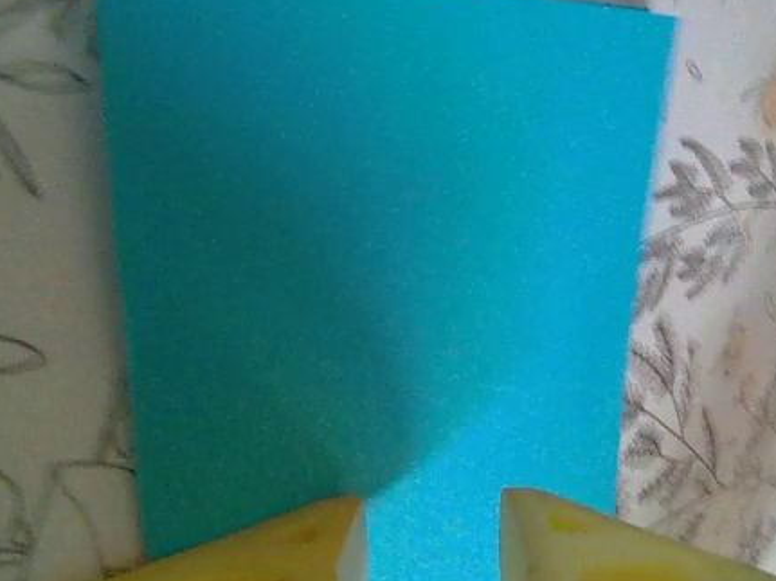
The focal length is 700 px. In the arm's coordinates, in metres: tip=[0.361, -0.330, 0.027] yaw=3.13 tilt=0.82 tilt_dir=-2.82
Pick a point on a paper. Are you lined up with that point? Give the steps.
Paper: at (378, 231)
Where the gripper would land if lowered straight down: (402, 508)
Offset right in the image ≈ -0.004 m
Offset up in the image ≈ 0.040 m
Image right, in the arm's axes = (cos(yaw), sin(yaw)) = (cos(3.13), sin(3.13)) = (-1.000, 0.012)
Image up, in the arm's axes = (-sin(yaw), cos(yaw)) = (-0.012, -1.000)
Move = offset right * image right + offset up * image up = -0.004 * (-1.000, 0.012) + 0.040 * (-0.012, -1.000) = (0.004, -0.040) m
Target = tip + move = (0.361, -0.330) + (0.004, -0.040) = (0.365, -0.370) m
Length of the move = sqrt(0.004^2 + (-0.040)^2) = 0.040 m
Lined up (within 0.02 m)? 0.040 >= 0.02, so no
